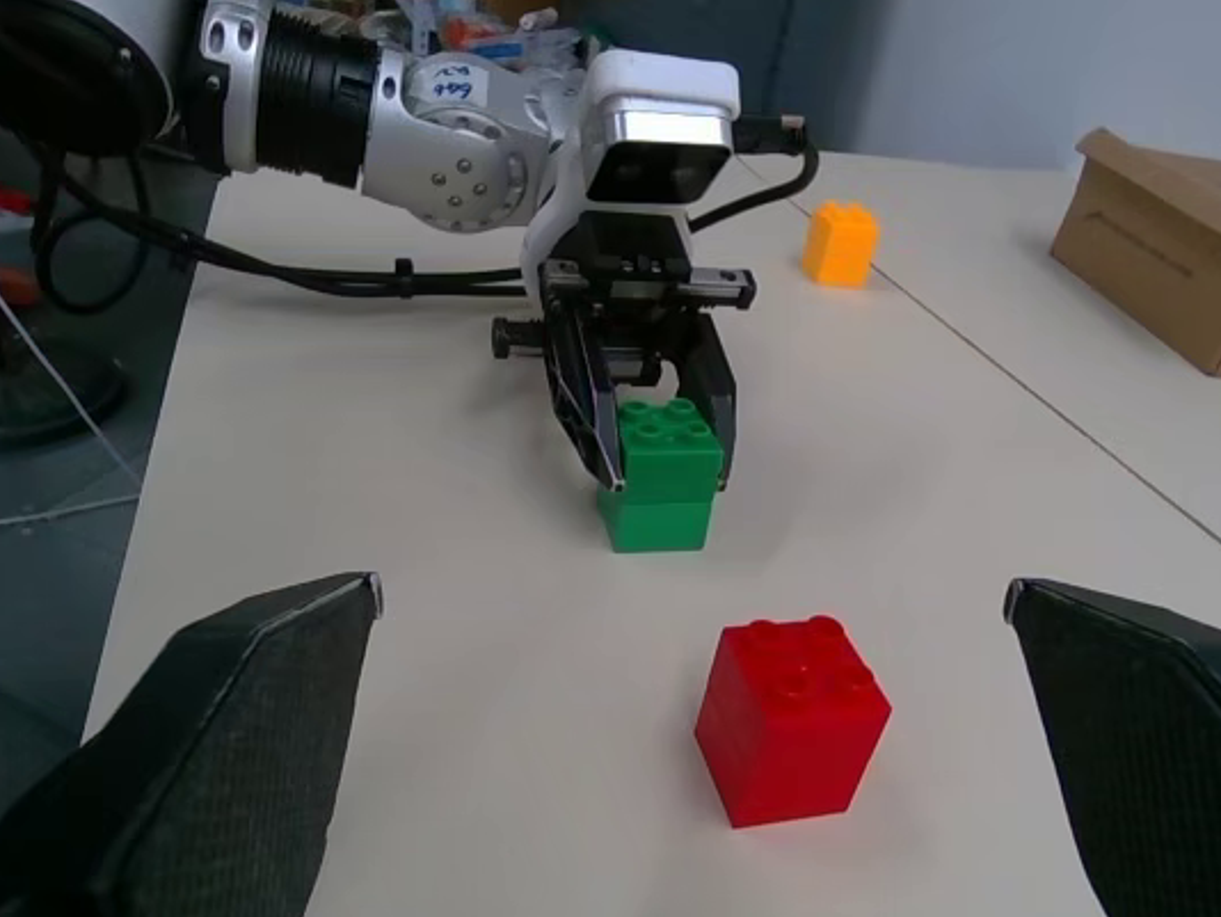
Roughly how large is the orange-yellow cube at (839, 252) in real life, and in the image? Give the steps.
True span ≈ 4.6 cm
Edges: (832, 284), (850, 204)
Apparent span = √((850 − 832)² + (284 − 204)²) = 82 px
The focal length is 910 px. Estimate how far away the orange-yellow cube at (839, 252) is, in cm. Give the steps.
Depth = focal length × true span ÷ apparent span = 910 × 4.6 ÷ 82 = 51.0 cm
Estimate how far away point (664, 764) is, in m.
0.222
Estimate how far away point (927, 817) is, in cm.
22.0
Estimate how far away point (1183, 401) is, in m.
0.470
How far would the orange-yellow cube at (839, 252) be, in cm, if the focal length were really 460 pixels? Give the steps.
Depth = focal length × true span ÷ apparent span = 460 × 4.6 ÷ 82 = 25.8 cm
